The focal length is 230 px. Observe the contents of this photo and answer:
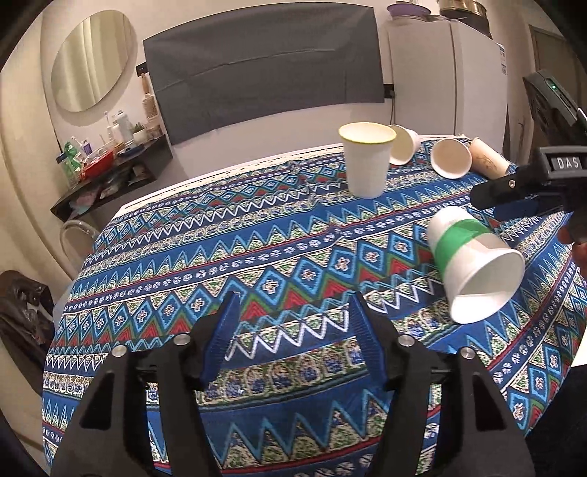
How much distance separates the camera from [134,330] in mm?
177

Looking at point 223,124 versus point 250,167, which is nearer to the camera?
point 250,167

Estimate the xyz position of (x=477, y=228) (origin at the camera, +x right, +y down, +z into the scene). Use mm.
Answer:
(143, -8, 132)

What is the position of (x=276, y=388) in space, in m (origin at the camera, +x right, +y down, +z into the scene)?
(-0.011, 0.103, 0.132)

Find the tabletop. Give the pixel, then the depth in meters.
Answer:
(228, 257), 0.244 meters

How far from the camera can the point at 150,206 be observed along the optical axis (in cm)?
37.8

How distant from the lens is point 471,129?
0.664 metres

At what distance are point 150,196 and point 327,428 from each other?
54.4 centimetres

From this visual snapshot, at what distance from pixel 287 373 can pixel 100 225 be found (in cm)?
139.9

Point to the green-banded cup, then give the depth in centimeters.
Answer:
[473, 262], 11.6 centimeters

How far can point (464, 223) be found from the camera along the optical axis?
14.5 cm

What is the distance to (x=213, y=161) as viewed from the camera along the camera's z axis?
1047 millimetres

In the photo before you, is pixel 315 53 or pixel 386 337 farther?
pixel 315 53

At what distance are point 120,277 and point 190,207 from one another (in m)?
0.170

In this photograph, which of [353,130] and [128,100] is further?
[128,100]

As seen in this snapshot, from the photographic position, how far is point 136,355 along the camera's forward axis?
64 mm

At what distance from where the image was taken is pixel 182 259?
0.251 m

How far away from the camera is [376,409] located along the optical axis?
10.9 cm

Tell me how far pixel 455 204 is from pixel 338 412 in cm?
29.6
